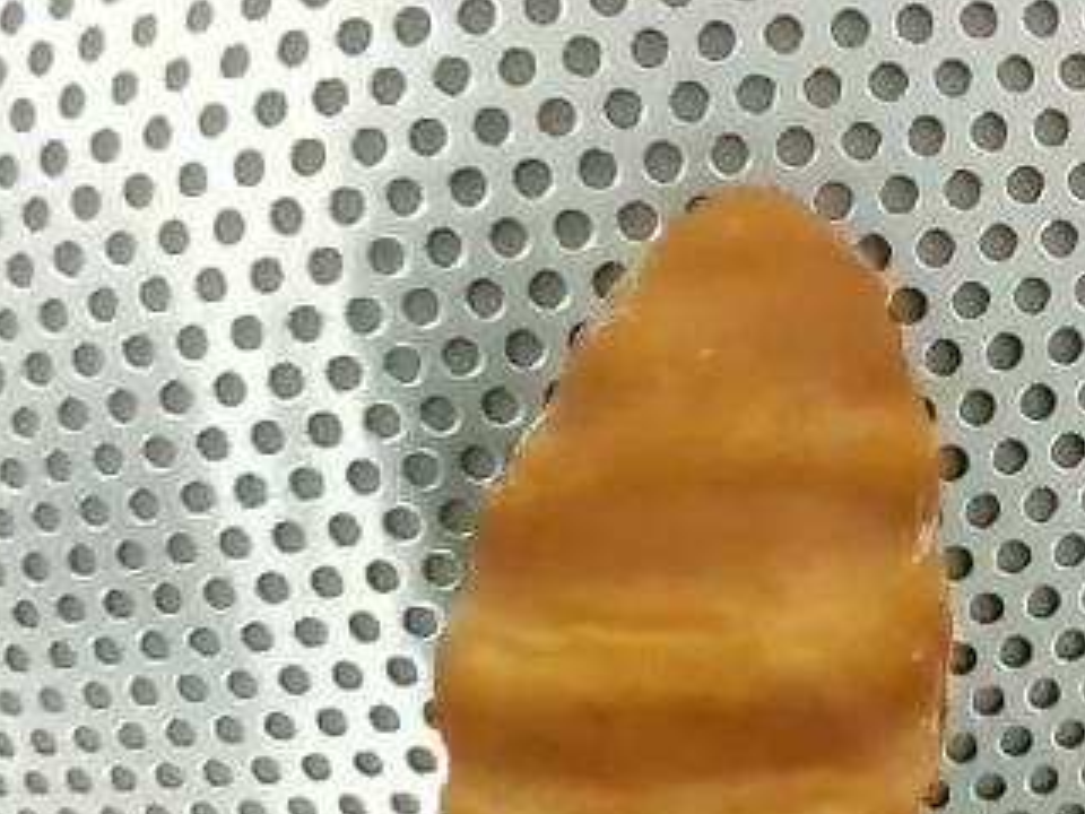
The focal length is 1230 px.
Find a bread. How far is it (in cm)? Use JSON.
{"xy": [693, 649], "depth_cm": 11.2}
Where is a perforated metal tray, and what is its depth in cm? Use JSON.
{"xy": [161, 157], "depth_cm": 14.5}
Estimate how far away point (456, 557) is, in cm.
16.2
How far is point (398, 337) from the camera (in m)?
0.153
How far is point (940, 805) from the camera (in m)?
0.174
